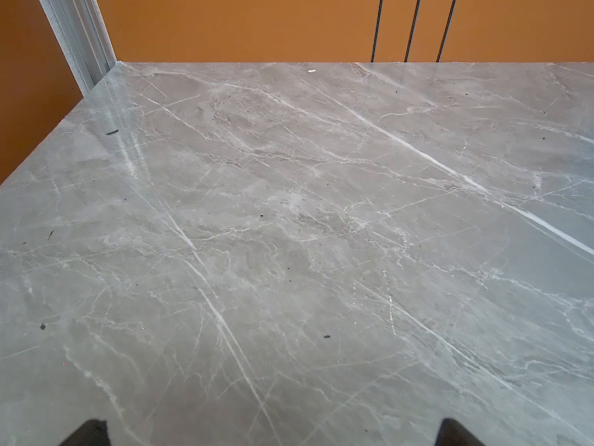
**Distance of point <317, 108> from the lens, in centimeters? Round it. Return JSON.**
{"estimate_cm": 35}

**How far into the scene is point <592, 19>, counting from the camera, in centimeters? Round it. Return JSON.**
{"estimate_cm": 38}

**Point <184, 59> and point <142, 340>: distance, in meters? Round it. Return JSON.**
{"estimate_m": 0.36}

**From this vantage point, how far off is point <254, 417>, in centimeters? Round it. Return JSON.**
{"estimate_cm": 16}

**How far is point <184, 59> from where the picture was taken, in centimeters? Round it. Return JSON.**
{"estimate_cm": 43}

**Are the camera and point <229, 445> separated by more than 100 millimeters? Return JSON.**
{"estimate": true}

